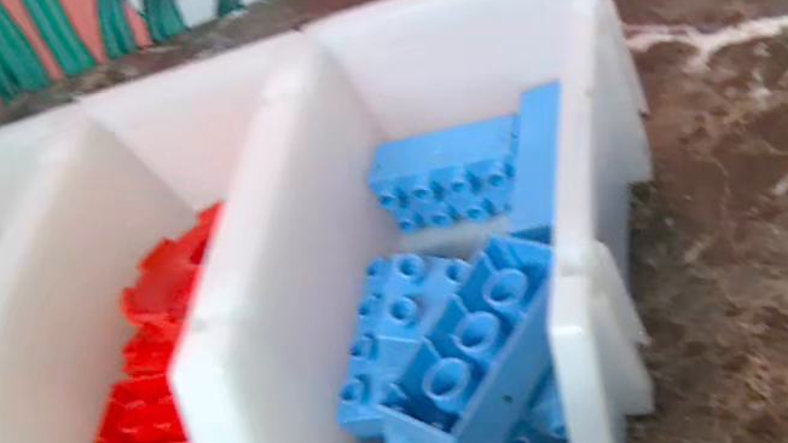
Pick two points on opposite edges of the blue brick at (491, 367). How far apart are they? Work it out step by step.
Actual size ≈ 3.8 cm
Edges: (436, 325), (534, 400)
Size in the image = √((534 − 436)² + (400 − 325)²) = 123 px
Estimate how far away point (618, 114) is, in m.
0.266
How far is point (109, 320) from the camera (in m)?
0.344
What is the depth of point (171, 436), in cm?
31.8
